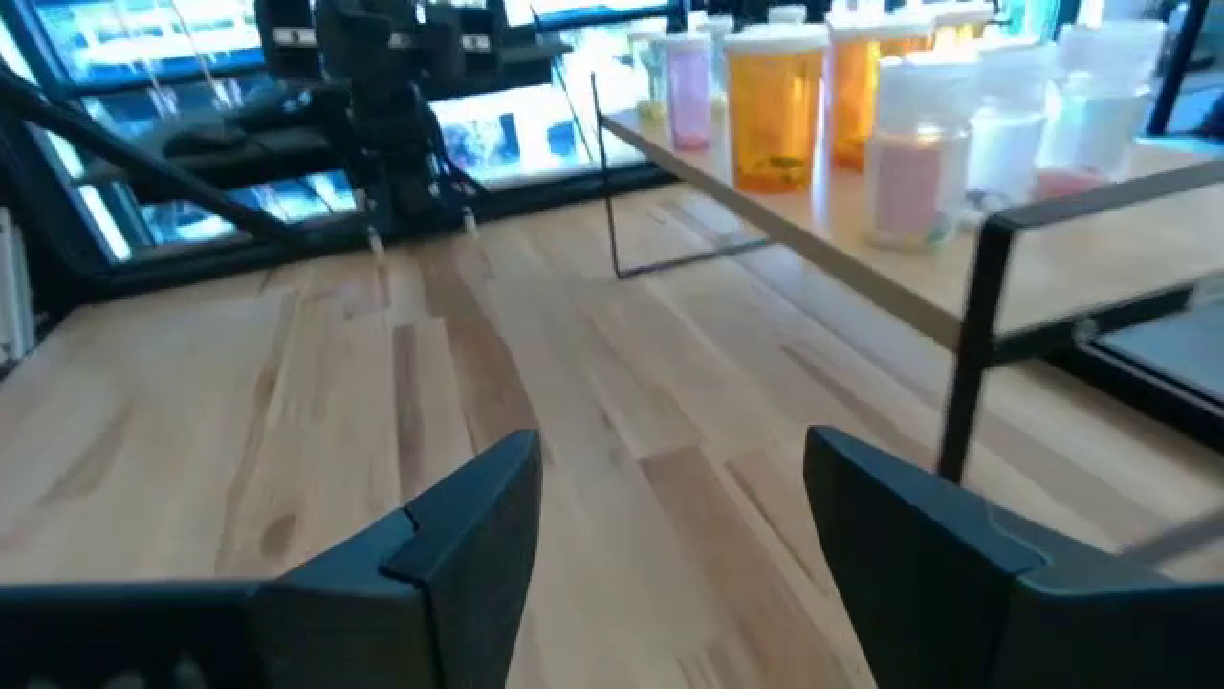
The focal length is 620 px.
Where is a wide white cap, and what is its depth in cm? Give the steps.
Position in the image: (852, 27)
Endpoints: (829, 27), (932, 27)
Size in pixels = 932 - 829 = 103 px
Physical size ~ 4.3 cm
Distance = focal length * physical size / size in pixels = 620 * 4.3 / 103 = 25.9 cm
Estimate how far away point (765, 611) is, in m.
0.268
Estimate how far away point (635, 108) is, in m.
0.484
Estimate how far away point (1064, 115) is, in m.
0.243
